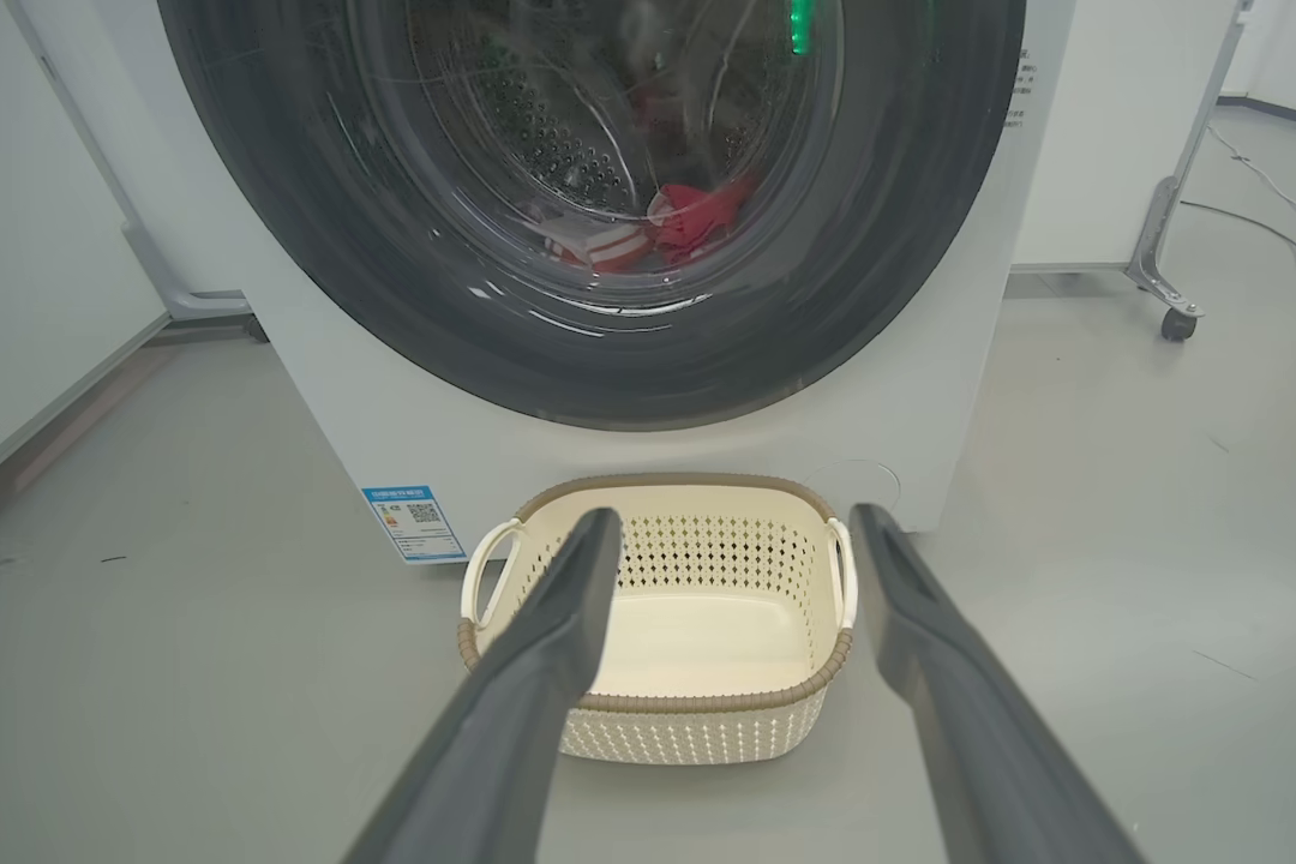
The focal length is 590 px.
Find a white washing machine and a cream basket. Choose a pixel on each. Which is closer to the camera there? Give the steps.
White washing machine: at (610, 229), depth ~ 46.1 cm
Cream basket: at (727, 643), depth ~ 53.7 cm
Comparison: 46.1 < 53.7
Closer to the camera: white washing machine
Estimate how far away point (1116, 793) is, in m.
0.432
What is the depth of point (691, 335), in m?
0.408
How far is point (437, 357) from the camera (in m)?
0.406
